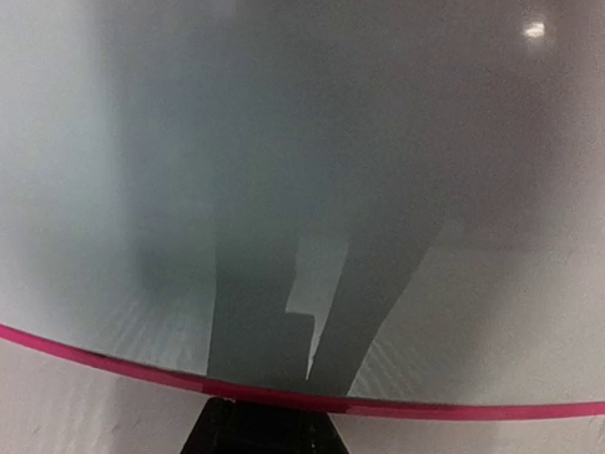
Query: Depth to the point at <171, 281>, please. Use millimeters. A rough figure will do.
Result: 109 millimeters
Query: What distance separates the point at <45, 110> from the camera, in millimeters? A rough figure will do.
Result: 115 millimeters
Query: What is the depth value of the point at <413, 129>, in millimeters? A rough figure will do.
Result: 106 millimeters
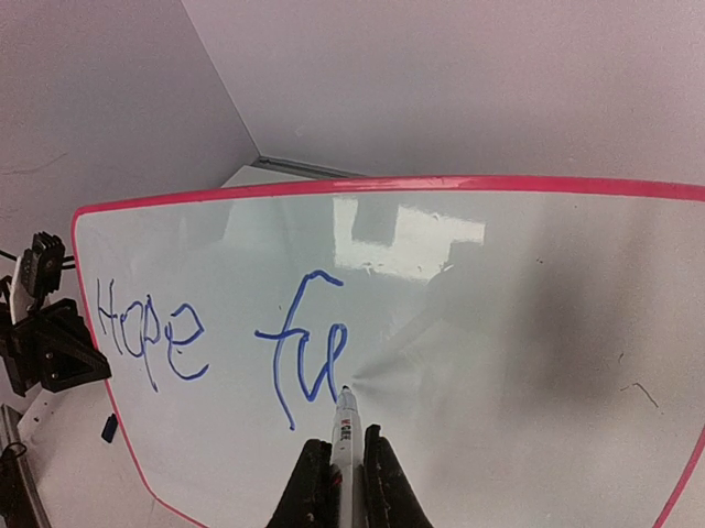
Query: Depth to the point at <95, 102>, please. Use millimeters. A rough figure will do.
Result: 490 millimeters
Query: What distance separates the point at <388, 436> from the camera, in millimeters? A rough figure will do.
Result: 171 millimeters
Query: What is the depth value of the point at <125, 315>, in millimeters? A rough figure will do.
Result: 239 millimeters
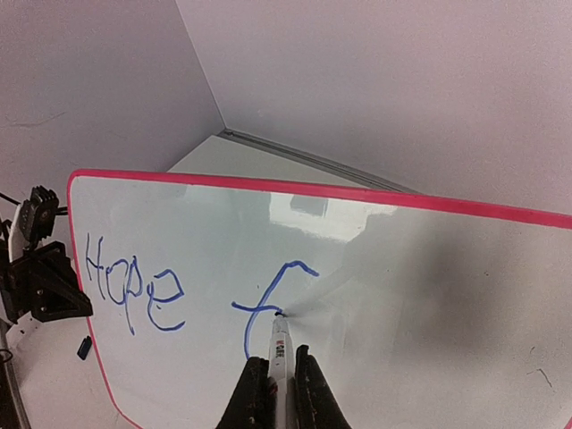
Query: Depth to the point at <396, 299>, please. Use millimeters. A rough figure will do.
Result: 134 millimeters
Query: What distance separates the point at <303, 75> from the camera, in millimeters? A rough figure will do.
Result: 479 millimeters
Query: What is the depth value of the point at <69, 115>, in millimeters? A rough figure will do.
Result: 478 millimeters
